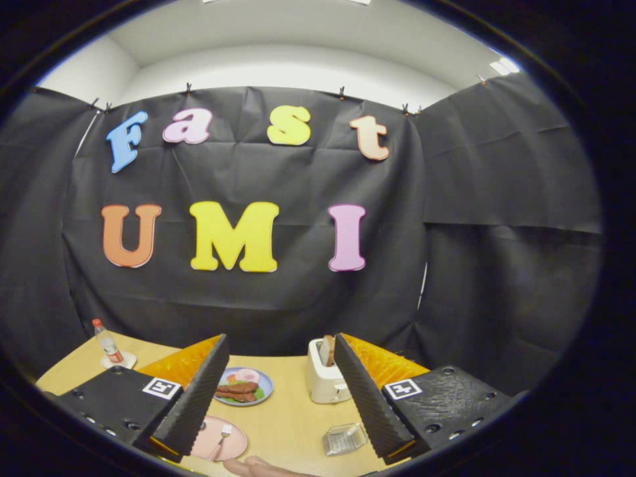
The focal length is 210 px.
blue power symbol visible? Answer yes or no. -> No.
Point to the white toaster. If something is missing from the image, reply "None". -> (325, 382)
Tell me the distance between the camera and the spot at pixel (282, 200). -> Approximately 77.9 centimetres.
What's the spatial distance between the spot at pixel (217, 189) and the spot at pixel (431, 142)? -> Approximately 97.6 centimetres.
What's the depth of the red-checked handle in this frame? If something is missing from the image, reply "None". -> None
